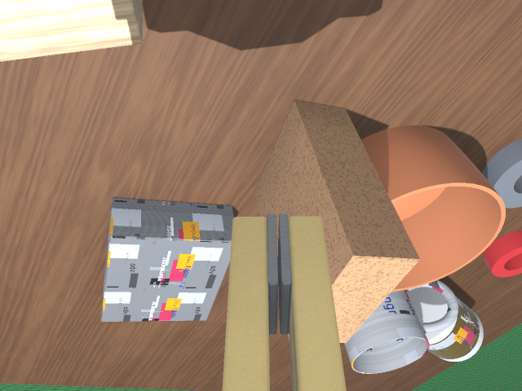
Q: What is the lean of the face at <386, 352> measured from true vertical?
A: roughly 0°
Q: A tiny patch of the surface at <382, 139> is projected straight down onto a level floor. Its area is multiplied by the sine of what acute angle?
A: roughly 6°
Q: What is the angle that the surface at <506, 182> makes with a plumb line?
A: roughly 90°
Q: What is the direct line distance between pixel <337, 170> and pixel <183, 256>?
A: roughly 0.146 m
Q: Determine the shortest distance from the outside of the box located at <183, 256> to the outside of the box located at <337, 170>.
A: roughly 0.023 m
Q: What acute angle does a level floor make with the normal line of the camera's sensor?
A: roughly 42°
